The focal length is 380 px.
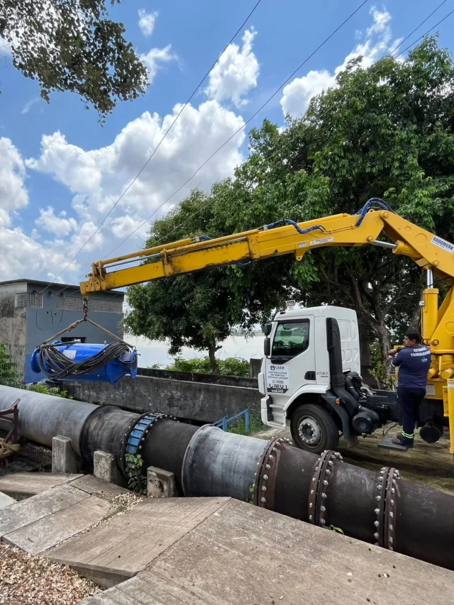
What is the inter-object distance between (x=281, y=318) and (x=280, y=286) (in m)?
6.65

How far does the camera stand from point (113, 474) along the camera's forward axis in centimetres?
561

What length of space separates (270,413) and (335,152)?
6.97 m

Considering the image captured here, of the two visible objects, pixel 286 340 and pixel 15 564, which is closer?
pixel 15 564

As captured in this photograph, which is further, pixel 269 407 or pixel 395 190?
pixel 395 190

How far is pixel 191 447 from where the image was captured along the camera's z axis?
4.75m

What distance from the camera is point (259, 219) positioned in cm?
1030

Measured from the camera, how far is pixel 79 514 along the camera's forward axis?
15.3 feet

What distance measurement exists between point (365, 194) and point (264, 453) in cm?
879

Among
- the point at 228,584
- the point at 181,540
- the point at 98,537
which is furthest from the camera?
the point at 98,537

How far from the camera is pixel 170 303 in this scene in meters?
13.4

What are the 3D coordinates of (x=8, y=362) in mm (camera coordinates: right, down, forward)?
(-7463, 2039, 12984)

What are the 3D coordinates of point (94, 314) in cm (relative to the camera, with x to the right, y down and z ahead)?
(-678, 62, 1944)

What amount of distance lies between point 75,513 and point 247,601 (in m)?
2.94

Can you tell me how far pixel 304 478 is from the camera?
3875 millimetres

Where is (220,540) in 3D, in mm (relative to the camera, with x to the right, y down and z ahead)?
(-52, 2058, 3277)

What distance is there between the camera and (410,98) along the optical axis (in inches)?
396

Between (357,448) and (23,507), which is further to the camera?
(357,448)

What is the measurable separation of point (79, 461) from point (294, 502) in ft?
13.6

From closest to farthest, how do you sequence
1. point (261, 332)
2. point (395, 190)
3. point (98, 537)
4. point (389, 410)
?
point (98, 537)
point (389, 410)
point (395, 190)
point (261, 332)

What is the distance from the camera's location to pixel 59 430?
6.64 metres

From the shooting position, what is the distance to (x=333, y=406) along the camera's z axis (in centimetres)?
606

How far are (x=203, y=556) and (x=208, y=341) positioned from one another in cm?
1078
